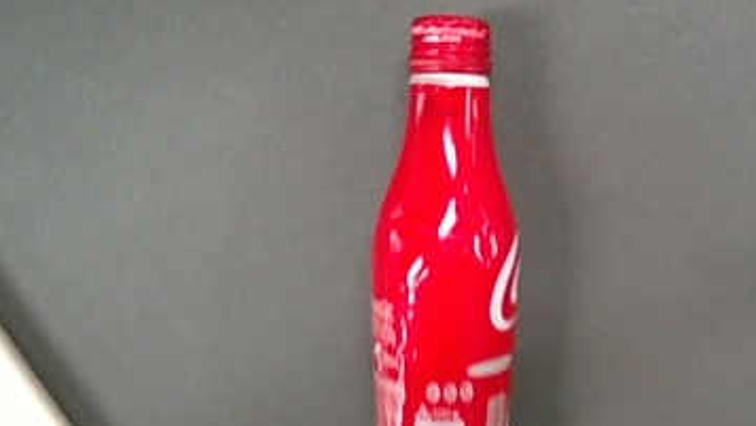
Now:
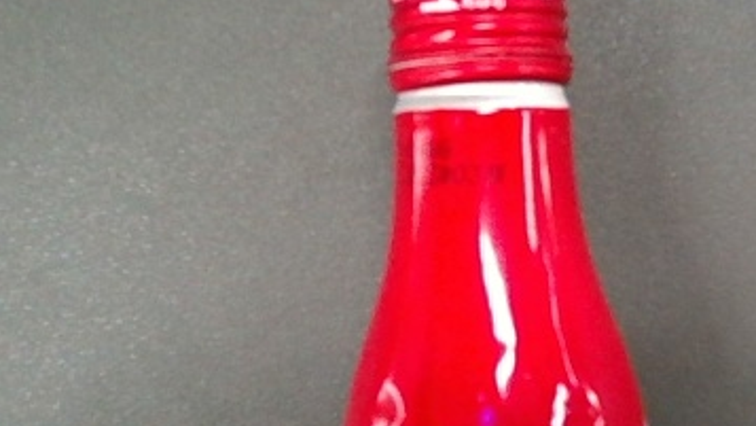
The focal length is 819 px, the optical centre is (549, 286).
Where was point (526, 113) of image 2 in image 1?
[468, 88]
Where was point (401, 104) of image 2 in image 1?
[412, 80]
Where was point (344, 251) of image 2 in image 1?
[376, 150]
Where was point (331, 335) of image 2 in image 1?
[366, 193]
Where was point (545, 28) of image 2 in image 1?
[479, 51]
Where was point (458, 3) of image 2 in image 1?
[440, 38]
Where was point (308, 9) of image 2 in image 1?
[366, 24]
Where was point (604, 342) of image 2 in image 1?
[496, 195]
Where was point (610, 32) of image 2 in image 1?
[519, 48]
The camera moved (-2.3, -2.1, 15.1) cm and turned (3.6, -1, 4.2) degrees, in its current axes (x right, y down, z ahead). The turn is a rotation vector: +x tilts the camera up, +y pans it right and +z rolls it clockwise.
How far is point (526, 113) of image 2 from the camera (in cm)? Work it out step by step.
In image 1: (468, 88)
Lens distortion: small
Corrected for the turn = (468, 88) rotated by (-3.6, 1, -4.2) degrees = (471, 148)
Disparity in x = 471 - 526 = -55 px
Pixels from centre = 471 - 549 = -78 px
Depth = (focal length · move right - pixels from centre · move ahead) / disparity = (819 · (-2.3) - (-78) · 15.1) / (-55) = (-1883.7 - (-1177.8)) / (-55) = -705.9 / (-55) = 12.8 cm
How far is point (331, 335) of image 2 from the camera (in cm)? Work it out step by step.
In image 1: (366, 193)
Lens distortion: small
Corrected for the turn = (366, 193) rotated by (-3.6, 1, -4.2) degrees = (377, 258)
Disparity in y = 258 - 335 = -77 px
Pixels from centre = 258 - 286 = -28 px
Depth = (focal length · move down - pixels from centre · move ahead) / disparity = (819 · (-2.1) - (-28) · 15.1) / (-77) = (-1719.9 - (-422.8)) / (-77) = -1297.1 / (-77) = 16.8 cm
